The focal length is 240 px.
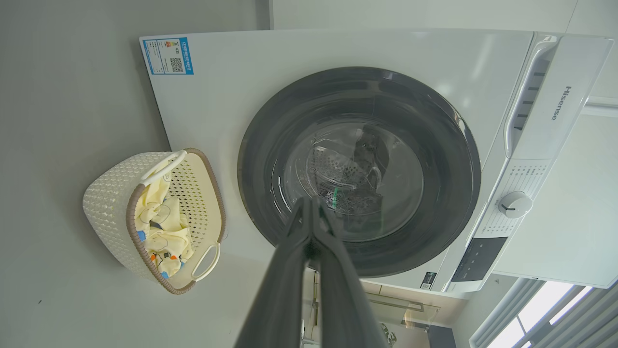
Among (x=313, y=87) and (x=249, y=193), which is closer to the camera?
(x=313, y=87)

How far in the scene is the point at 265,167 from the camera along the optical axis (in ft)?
1.626

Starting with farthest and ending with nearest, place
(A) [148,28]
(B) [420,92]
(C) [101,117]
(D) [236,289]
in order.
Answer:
(D) [236,289], (A) [148,28], (C) [101,117], (B) [420,92]

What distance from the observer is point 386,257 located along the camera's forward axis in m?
0.542

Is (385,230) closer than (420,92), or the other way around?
(420,92)

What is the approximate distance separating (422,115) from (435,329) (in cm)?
505.4

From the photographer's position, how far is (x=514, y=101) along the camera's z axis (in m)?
0.374

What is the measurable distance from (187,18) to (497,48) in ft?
2.256

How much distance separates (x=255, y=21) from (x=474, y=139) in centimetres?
95.6

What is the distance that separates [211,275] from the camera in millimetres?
868

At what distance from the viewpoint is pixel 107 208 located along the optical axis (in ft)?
1.222

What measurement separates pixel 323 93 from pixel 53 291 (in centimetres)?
56.5

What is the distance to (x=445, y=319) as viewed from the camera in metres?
3.920

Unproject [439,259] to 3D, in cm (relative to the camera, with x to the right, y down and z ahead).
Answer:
(31.0, 21.3, 55.3)

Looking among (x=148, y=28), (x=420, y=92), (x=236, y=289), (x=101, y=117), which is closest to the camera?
(x=420, y=92)

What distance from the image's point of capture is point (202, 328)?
2.780 feet

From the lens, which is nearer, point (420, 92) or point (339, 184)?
point (420, 92)

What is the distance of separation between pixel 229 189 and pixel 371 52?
0.434 m

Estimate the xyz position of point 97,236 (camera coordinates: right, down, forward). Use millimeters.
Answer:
(-403, 128, 440)

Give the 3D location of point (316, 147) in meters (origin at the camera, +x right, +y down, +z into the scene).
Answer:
(0.019, -0.047, 0.511)

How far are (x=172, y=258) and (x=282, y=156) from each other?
1.031 feet

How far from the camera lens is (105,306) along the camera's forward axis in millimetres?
468

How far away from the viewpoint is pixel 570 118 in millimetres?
380
